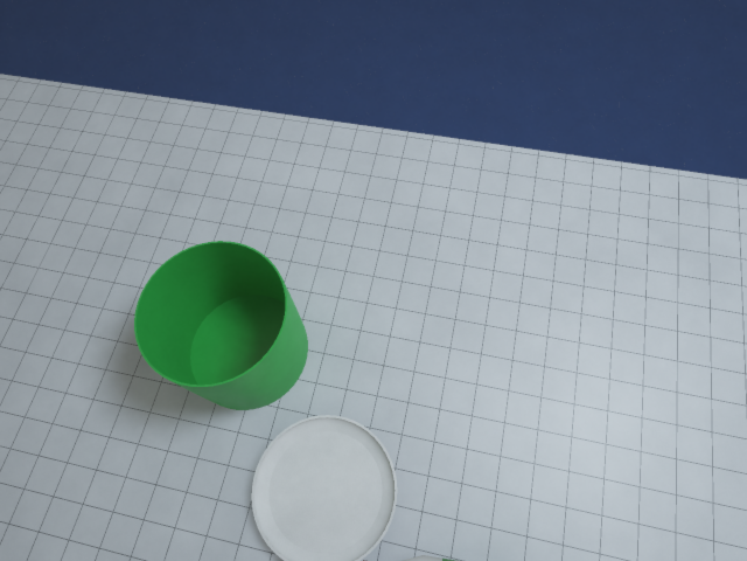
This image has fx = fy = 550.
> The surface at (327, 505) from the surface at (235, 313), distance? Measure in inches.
about 8.5 in
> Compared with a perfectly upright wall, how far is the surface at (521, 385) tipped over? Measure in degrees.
about 90 degrees
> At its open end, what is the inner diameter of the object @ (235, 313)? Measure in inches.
about 5.0 in
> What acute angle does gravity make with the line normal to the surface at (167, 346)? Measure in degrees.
about 89 degrees
